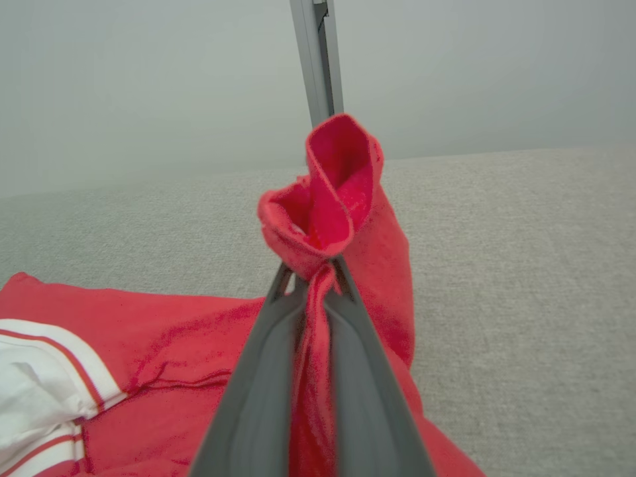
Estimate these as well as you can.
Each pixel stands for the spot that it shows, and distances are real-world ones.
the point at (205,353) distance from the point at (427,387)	12.0 cm
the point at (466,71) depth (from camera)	51.3 cm
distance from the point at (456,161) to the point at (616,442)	26.4 cm
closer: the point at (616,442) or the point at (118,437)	the point at (616,442)
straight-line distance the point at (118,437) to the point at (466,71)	61.5 cm
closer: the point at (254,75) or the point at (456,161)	the point at (456,161)
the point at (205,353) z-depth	18.1 cm
